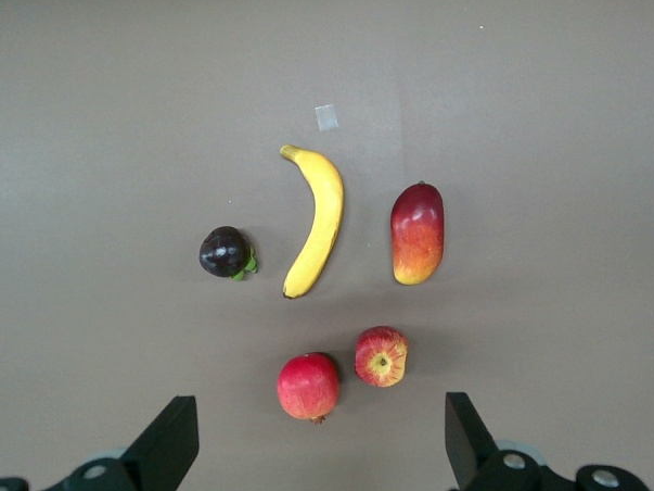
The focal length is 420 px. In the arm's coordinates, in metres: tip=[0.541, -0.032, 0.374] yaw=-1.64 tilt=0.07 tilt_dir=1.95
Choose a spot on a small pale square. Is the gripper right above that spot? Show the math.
Small pale square: at (327, 117)
Where the gripper would land: (361, 257)
Error right in the image ≈ -0.040 m
Error up in the image ≈ 0.177 m
Image right, in the arm's axes = (cos(yaw), sin(yaw)) = (cos(-1.64), sin(-1.64)) = (-0.069, -0.998)
Image up, in the arm's axes = (-sin(yaw), cos(yaw)) = (0.998, -0.069)
Move = error right * image right + error up * image up = -0.040 * (-0.069, -0.998) + 0.177 * (0.998, -0.069) = (0.179, 0.028) m
Goal = tip + move = (0.541, -0.032) + (0.179, 0.028) = (0.720, -0.004) m
Length of the move = sqrt(0.179^2 + 0.028^2) = 0.181 m
Lined up (within 0.02 m)? 0.181 >= 0.02, so no
